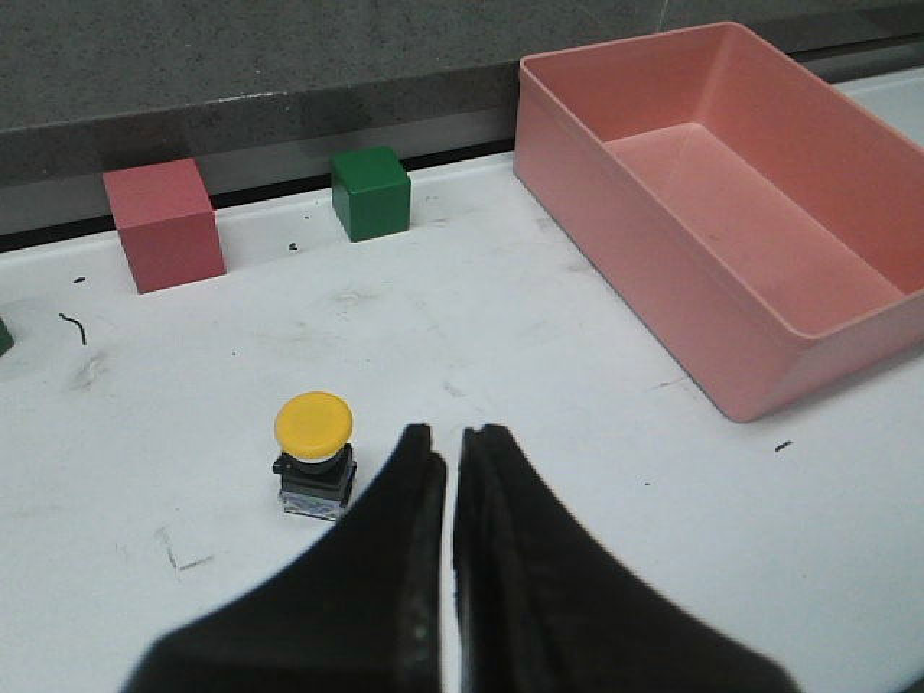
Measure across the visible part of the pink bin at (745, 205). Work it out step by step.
True size ≈ 32.2 cm
Edge pixels: (615, 42), (886, 354)
Apparent size = √((886 - 615)² + (354 - 42)²) = 413 px
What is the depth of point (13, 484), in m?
0.386
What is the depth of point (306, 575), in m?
0.072
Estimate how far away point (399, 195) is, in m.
0.531
